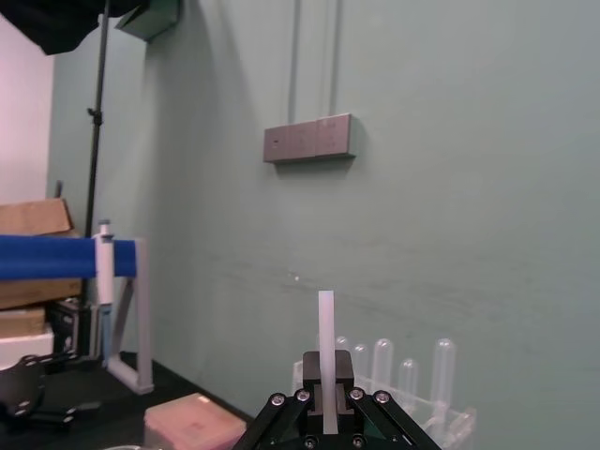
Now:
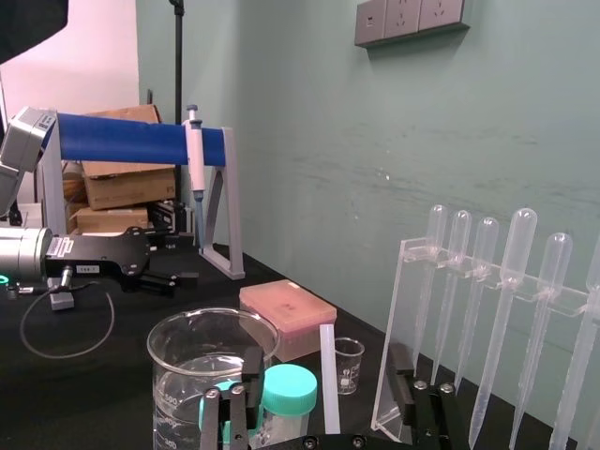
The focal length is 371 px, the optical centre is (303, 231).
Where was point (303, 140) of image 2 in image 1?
[217, 241]
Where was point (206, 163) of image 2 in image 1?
[116, 274]
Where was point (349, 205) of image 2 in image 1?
[262, 304]
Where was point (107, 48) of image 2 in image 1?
[13, 139]
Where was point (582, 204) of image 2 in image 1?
[453, 303]
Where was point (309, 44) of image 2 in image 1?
[223, 156]
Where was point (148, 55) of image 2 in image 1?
[60, 149]
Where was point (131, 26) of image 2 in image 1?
[44, 120]
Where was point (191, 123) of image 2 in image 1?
[102, 237]
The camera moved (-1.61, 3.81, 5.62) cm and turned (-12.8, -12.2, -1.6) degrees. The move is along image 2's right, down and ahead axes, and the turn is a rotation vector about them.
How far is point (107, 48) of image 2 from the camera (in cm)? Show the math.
Match in image 1: (13, 139)
Lens distortion: small
Without the rotation = (13, 139) rotated by (12.8, 12.2, 1.6) degrees = (110, 56)
Disparity in y = 56 - 48 = 8 px, too small to triangulate
Depth ≈ 221.2 cm
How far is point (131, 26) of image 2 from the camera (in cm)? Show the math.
Match in image 1: (44, 120)
Lens distortion: small
Without the rotation = (44, 120) rotated by (12.8, 12.2, 1.6) degrees = (134, 35)
Disparity in y = 35 - 26 = 9 px, too small to triangulate
Depth ≈ 226.2 cm
